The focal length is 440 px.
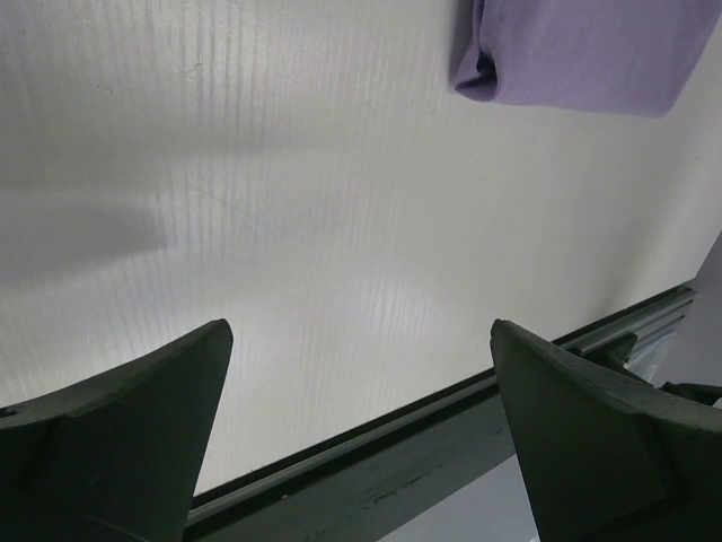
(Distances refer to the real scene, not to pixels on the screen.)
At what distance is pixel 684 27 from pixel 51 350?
1.289 ft

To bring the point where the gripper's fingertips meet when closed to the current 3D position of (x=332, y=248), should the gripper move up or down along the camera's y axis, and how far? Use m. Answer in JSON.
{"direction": "up", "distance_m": 0.031}

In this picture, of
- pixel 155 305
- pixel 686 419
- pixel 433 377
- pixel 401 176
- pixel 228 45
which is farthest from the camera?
pixel 433 377

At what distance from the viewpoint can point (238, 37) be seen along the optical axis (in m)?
0.148

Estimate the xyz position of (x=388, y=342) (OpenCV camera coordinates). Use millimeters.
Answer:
(16, 41, 281)

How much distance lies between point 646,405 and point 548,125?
0.237 metres

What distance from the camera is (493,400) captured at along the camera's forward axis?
0.422 metres

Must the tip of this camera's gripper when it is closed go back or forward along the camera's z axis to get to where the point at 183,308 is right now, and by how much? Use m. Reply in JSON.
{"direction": "forward", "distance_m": 0.036}

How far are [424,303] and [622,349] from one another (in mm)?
418

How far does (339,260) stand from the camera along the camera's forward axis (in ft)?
0.733

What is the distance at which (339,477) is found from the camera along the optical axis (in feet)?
1.052

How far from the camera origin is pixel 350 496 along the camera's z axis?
0.342m

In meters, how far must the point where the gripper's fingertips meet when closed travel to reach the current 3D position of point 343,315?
0.096

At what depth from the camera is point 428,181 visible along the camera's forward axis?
234 millimetres

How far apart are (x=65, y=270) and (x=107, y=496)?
10.0cm

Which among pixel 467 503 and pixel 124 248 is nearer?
pixel 124 248

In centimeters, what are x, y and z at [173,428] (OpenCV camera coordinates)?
(-4.6, 3.6, 10.6)

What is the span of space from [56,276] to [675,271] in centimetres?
68.3

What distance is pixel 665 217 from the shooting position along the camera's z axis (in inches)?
18.56

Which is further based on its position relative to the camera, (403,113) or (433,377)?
(433,377)

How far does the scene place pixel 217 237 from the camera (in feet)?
0.587

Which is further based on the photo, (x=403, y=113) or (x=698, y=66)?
(x=698, y=66)

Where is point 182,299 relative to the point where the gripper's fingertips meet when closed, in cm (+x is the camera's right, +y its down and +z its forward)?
(-7.4, -0.8, 3.3)

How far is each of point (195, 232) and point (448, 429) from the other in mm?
301

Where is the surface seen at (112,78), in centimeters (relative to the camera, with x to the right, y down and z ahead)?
(-7.7, -6.1, 13.4)

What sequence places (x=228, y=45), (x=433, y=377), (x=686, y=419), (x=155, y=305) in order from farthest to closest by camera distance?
(x=433, y=377)
(x=155, y=305)
(x=228, y=45)
(x=686, y=419)

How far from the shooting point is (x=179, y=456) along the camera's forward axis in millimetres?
110
